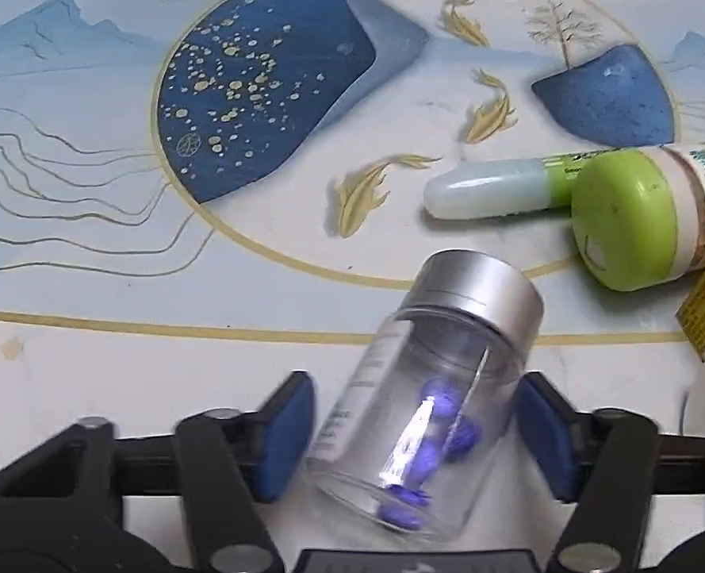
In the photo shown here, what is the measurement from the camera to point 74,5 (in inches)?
12.51

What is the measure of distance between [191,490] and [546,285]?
0.148 meters

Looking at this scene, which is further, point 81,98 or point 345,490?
point 81,98

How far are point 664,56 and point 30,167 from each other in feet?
1.056

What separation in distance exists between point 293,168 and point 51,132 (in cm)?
12.4

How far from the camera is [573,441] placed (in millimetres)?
102

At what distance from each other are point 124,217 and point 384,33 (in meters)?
0.156

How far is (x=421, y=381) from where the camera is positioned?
13.4 centimetres

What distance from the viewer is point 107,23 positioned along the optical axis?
30.0cm

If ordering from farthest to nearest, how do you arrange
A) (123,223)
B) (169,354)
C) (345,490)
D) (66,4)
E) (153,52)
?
1. (66,4)
2. (153,52)
3. (123,223)
4. (169,354)
5. (345,490)

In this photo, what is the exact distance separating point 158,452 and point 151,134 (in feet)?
0.594

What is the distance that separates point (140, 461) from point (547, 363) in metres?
0.129

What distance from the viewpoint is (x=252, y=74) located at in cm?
26.4

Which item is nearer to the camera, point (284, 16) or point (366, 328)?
point (366, 328)

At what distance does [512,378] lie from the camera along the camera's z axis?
0.140 metres

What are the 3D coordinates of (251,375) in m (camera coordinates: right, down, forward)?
(-0.031, 0.028, 0.181)

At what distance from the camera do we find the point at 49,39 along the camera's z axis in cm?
29.7

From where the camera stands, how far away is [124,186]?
22.7 cm

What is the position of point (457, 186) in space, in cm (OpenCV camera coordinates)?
(3.6, -3.4, 20.1)

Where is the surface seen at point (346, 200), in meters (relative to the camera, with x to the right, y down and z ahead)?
(-0.002, -0.032, 0.219)

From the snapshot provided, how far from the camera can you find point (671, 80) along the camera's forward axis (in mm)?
258

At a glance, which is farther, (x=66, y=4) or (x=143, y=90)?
(x=66, y=4)

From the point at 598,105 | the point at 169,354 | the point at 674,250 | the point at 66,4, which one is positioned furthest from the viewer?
the point at 66,4
